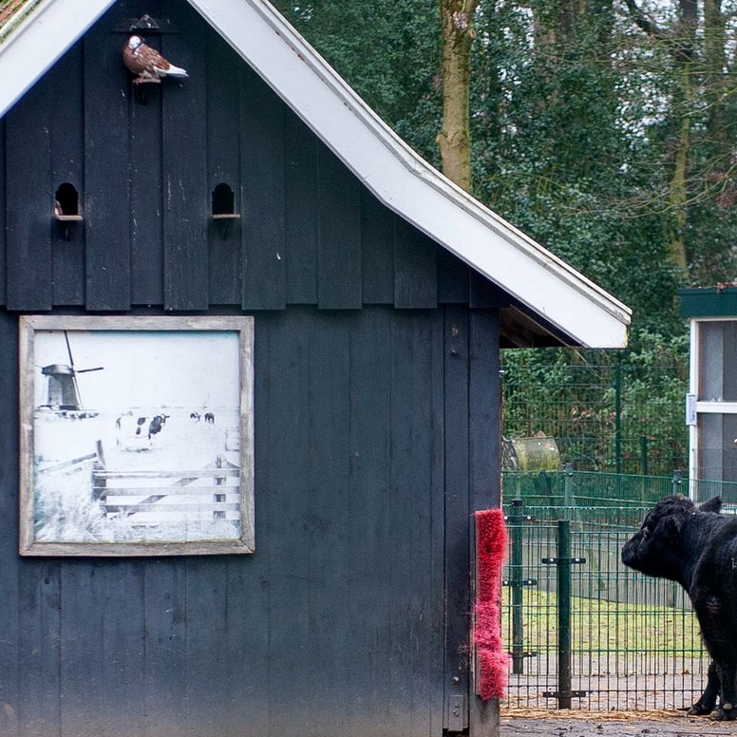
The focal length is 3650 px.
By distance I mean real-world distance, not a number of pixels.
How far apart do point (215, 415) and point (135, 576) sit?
0.97 metres

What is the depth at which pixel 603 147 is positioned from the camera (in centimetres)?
6239

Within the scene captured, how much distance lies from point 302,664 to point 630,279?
1646 inches

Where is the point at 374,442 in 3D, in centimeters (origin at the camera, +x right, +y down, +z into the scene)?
(3, 40, 2004)

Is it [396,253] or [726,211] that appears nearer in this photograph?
[396,253]

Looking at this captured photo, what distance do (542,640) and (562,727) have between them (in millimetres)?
8334

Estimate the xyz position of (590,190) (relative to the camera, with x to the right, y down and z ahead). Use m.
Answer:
(3.76, -3.02, 61.74)

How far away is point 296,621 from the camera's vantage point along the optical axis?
19.7 metres

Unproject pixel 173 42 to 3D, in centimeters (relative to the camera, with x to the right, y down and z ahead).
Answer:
(-104, -174, 1947)

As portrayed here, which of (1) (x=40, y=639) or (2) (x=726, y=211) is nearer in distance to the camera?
(1) (x=40, y=639)

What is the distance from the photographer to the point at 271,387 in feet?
65.0

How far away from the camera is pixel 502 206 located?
2364 inches

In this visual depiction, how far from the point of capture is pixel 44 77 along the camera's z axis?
1911 cm

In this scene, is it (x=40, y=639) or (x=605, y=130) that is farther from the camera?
(x=605, y=130)

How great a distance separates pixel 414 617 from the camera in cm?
1999

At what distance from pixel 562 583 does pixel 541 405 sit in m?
30.6

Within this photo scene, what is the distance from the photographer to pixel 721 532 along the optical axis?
80.2 ft

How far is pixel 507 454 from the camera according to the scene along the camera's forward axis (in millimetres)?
51234

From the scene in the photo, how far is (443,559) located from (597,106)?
138 feet

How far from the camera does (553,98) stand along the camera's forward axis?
6157 centimetres

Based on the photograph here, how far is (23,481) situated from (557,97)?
1697 inches
